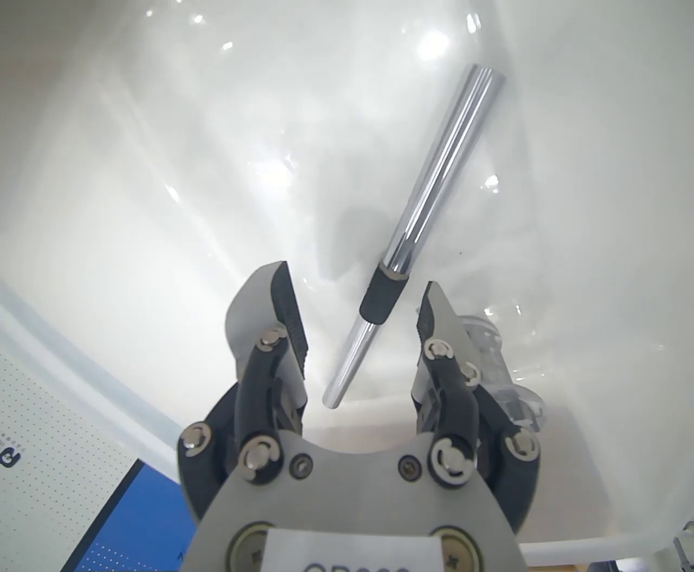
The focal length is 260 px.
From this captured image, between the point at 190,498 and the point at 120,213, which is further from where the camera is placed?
the point at 120,213

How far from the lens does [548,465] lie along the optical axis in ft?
0.44

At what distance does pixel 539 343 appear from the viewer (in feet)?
0.52

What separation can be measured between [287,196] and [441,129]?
0.246ft

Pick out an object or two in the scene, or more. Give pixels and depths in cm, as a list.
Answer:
- chrome rod [433,195]: 11.7 cm

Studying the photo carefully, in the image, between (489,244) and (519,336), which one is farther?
(519,336)

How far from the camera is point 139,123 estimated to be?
4.69 inches

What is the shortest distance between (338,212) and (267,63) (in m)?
0.07

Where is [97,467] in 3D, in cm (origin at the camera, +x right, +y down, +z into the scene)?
(-107.3, 80.9, 106.3)

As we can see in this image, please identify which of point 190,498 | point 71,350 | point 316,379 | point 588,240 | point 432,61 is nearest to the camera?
point 190,498

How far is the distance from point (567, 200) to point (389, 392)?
165 mm

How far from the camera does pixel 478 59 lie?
8.9cm

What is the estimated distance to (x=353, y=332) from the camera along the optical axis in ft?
0.56

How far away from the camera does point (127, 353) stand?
9.12 inches

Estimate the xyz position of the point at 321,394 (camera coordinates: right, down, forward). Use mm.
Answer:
(-12, 90, 215)

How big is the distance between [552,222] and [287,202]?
12.8cm

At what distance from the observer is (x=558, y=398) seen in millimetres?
167

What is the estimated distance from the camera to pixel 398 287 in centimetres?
14.2
